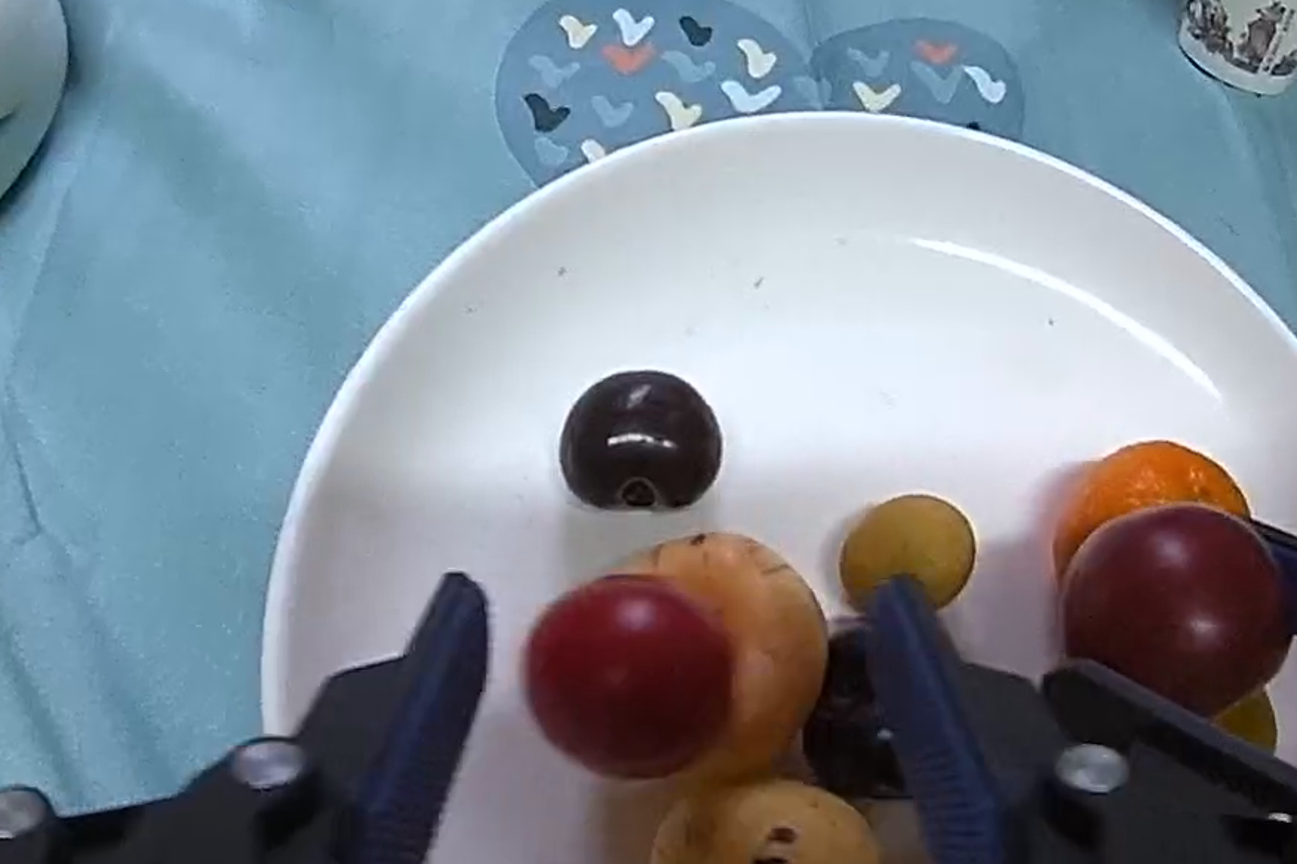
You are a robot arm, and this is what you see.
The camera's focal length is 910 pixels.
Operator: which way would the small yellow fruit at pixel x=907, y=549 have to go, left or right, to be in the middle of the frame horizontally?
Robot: left
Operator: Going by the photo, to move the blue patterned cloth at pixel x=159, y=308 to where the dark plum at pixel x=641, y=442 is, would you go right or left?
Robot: right
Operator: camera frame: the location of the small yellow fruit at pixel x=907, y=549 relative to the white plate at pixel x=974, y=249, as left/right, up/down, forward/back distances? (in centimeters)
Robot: left 3.2cm, down 6.5cm, back 5.5cm
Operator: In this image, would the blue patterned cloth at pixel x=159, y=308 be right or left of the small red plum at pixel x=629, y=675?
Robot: left
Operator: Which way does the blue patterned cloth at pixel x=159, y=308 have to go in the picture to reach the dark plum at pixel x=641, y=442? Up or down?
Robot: down
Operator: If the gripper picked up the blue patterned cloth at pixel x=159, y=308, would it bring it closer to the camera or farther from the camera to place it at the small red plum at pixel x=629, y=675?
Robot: closer
